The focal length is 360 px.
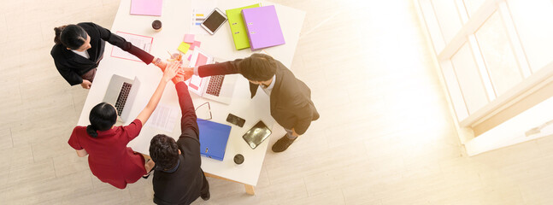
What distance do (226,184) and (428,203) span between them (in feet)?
6.41

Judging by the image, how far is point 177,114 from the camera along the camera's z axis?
2.69 m

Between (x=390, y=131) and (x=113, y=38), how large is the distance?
2.67m

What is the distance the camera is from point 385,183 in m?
3.49

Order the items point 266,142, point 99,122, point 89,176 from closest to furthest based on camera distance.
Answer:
1. point 99,122
2. point 266,142
3. point 89,176

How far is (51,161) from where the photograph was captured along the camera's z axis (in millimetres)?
3387

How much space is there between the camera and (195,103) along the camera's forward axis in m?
2.73

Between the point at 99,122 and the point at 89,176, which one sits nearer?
the point at 99,122

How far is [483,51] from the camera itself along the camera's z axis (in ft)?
10.6

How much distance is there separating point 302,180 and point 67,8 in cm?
304

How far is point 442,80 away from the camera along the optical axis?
3.80 metres

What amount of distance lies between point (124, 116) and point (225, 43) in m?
0.94

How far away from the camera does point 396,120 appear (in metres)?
3.68

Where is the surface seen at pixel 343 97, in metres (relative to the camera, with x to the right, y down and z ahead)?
(0.69, -0.05, 3.71)

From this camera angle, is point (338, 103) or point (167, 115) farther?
point (338, 103)

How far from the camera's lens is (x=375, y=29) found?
156 inches

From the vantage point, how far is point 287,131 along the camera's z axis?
10.2 ft

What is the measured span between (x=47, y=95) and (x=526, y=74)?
4322 mm

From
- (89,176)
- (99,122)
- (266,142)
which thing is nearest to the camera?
(99,122)

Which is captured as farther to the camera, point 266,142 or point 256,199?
point 256,199

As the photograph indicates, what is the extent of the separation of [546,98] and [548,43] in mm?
424

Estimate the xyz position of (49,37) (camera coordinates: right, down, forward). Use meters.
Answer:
(-2.36, -0.68, 3.72)

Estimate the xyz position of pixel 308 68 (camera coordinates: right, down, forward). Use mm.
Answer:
(342, -355, 3777)
